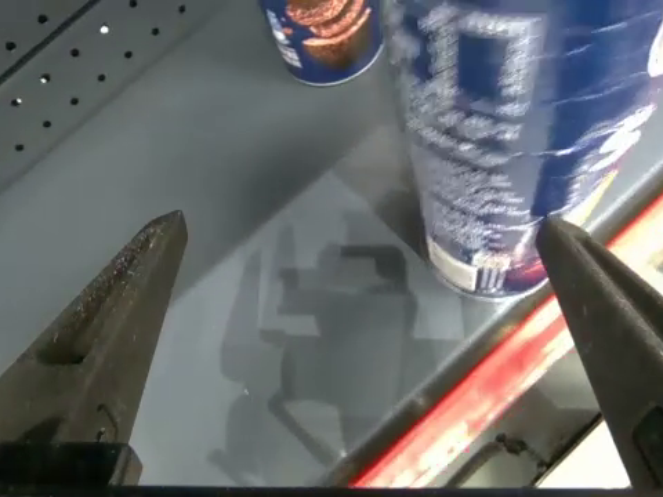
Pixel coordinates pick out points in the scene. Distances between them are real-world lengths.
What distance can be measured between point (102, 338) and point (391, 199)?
0.169 meters

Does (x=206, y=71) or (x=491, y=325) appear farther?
(x=206, y=71)

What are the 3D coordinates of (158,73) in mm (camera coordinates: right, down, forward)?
(-118, -119, 305)

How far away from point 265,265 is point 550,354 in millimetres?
139

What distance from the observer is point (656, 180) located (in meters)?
0.199

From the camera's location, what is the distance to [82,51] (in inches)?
11.15

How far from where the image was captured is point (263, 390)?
0.210 m

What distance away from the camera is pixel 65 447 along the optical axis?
66 mm

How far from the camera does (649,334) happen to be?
0.081 meters

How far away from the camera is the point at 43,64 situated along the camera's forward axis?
0.901 ft

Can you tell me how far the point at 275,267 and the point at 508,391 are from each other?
0.403 feet

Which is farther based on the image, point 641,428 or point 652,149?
point 652,149

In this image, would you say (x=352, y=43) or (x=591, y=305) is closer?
(x=591, y=305)

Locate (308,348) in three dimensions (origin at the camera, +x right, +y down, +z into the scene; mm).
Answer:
(-11, 47, 212)

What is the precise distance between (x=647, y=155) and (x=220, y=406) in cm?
22.5

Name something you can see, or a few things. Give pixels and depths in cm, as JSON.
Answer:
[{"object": "back can", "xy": [325, 28], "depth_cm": 23.0}]

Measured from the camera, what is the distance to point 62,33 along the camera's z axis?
0.891 feet

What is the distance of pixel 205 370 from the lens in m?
0.220
